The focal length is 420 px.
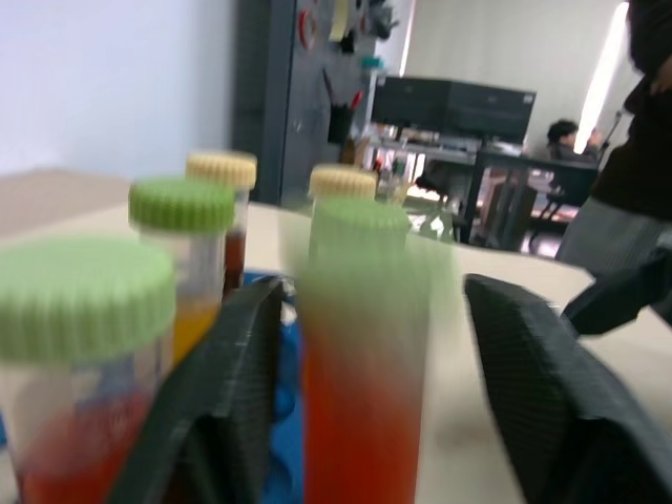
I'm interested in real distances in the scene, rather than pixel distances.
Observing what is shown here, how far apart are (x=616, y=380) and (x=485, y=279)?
38 millimetres

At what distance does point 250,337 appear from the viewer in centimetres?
7.5

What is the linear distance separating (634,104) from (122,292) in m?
1.16

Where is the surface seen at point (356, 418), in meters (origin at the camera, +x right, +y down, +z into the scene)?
(0.004, 0.038, 0.094)

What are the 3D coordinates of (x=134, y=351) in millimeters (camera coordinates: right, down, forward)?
(-41, 20, 83)

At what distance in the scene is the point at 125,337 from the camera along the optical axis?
79 mm

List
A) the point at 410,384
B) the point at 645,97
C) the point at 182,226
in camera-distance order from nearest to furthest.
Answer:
the point at 410,384, the point at 182,226, the point at 645,97

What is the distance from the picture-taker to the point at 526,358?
2.72 inches

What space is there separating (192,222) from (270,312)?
0.07 m

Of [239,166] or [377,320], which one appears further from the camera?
[239,166]

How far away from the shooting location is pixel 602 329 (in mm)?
207

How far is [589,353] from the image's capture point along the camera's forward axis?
0.07 meters

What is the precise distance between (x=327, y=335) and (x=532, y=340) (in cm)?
3.9

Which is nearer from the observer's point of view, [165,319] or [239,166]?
[165,319]

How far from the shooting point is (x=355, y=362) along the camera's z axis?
0.287 ft

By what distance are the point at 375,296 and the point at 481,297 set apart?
0.089 feet

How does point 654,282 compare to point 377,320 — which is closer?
point 377,320

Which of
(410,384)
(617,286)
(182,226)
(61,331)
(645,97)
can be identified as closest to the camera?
(61,331)

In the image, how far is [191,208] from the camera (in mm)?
138

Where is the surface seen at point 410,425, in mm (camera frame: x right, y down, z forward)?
(18, 42, 99)

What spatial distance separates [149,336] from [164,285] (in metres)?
0.01

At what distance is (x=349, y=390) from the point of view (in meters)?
0.09

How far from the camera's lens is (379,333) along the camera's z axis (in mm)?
85
